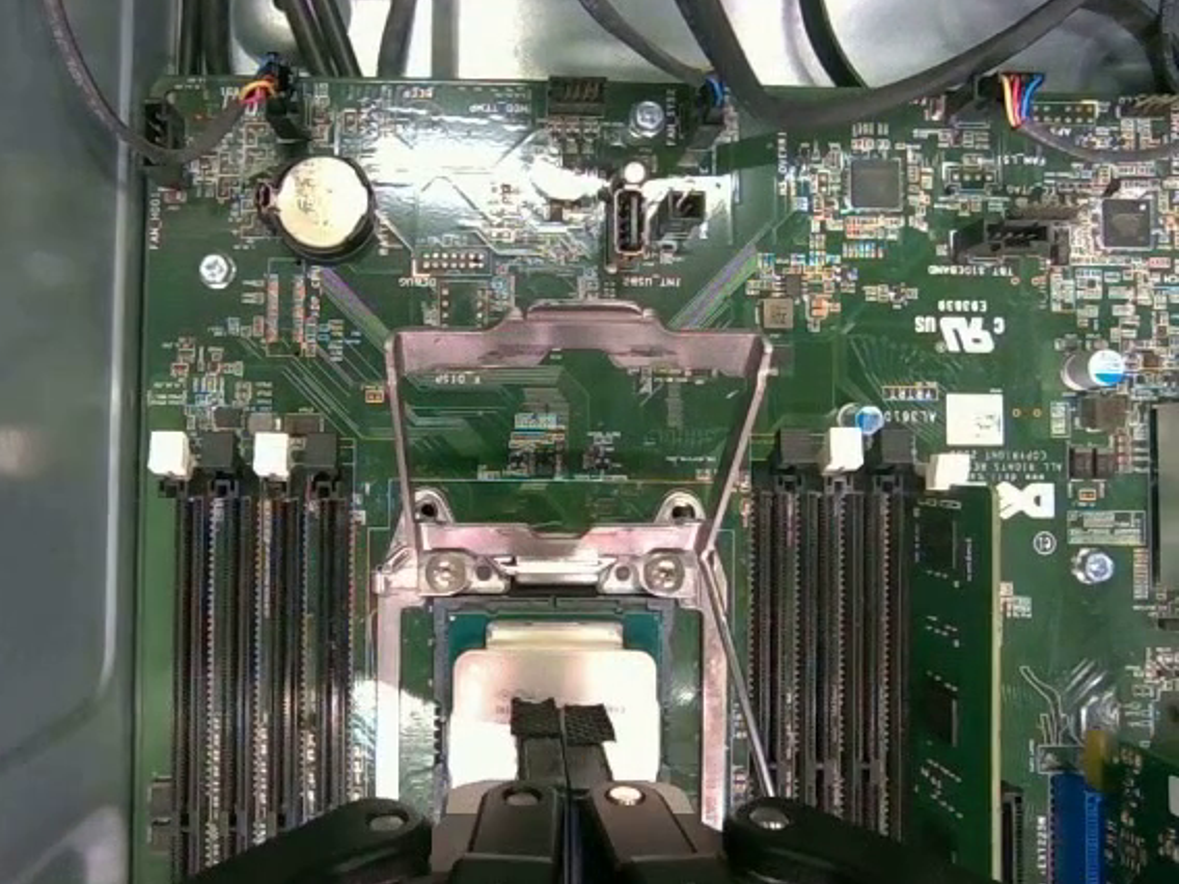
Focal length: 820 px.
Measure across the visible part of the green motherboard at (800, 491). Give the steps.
True size ≈ 22.7 cm
Endpoints: (142, 484), (1157, 495)
Apparent size = √((1157 - 142)² + (495 - 484)²) = 1015 px
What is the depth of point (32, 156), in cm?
14.2
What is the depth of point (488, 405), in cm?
18.2
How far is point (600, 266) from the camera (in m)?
0.18
